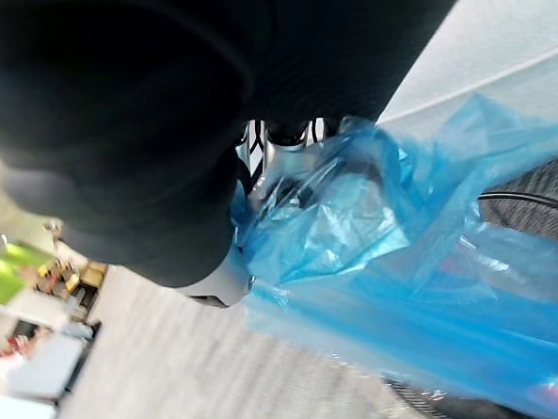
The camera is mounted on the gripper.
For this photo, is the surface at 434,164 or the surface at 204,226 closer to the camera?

surface at 204,226

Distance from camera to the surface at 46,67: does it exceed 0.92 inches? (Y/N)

Y.

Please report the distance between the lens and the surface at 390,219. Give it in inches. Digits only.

4.3

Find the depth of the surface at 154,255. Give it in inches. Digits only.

2.9

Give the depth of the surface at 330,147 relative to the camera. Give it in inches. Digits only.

3.9

